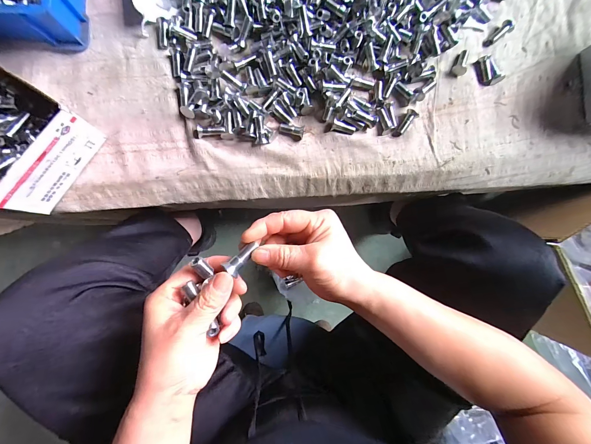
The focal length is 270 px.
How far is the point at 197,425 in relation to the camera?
31.9cm

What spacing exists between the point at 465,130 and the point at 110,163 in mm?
513

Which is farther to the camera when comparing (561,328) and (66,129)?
(561,328)

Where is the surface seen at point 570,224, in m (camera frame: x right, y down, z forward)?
(0.595, 0.005, 0.586)

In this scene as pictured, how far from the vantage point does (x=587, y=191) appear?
1.806ft

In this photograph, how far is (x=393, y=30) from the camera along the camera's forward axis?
385 millimetres

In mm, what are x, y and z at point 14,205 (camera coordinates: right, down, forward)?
(-314, -18, 303)

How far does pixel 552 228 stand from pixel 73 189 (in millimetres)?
964

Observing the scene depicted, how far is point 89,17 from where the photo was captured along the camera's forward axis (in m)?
0.371

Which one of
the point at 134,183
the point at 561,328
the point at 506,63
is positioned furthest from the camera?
the point at 561,328

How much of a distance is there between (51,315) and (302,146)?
1.088ft

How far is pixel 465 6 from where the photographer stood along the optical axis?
1.317 feet

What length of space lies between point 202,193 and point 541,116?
0.532 meters

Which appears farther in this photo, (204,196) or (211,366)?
(204,196)

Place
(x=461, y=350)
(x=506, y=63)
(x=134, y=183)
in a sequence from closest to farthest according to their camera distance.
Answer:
1. (x=461, y=350)
2. (x=134, y=183)
3. (x=506, y=63)

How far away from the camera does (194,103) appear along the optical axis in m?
0.369

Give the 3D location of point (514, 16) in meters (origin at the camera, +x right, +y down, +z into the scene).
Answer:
(0.346, -0.325, 0.428)

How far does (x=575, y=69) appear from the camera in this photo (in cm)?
42.8

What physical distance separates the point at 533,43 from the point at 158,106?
0.583 metres

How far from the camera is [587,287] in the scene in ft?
1.667

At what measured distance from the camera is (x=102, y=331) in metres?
0.262

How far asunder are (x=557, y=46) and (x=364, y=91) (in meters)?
0.322

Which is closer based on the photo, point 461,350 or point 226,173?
point 461,350
